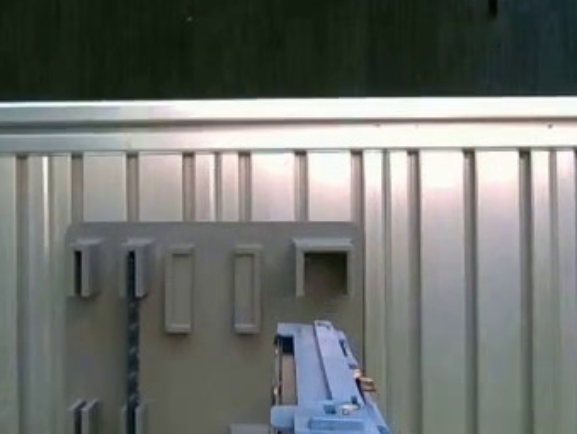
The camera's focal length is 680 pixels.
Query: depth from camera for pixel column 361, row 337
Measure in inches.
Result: 18.7 in
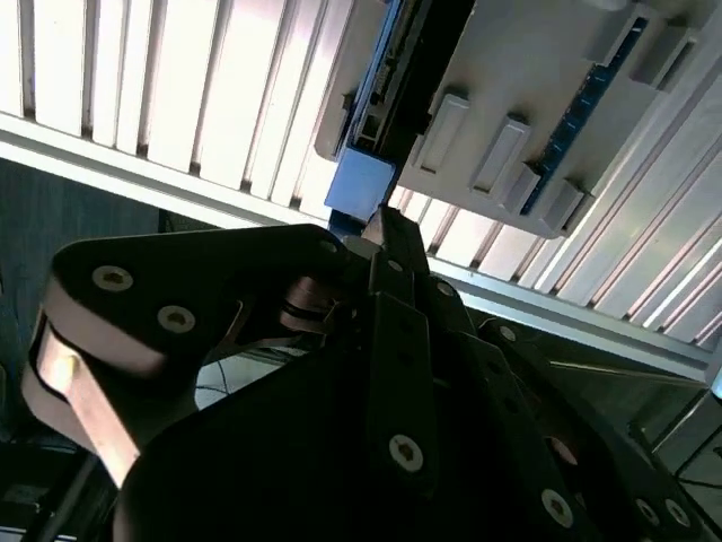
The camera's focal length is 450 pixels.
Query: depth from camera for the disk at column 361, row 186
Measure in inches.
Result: 6.9 in
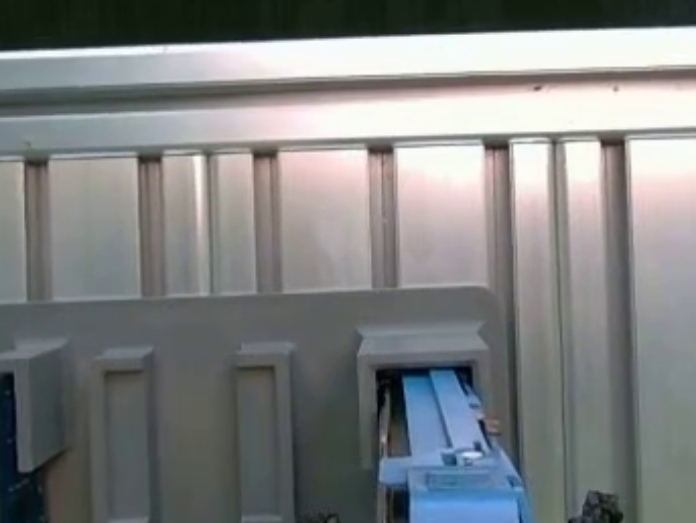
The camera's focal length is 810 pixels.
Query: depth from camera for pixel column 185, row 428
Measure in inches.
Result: 10.7 in
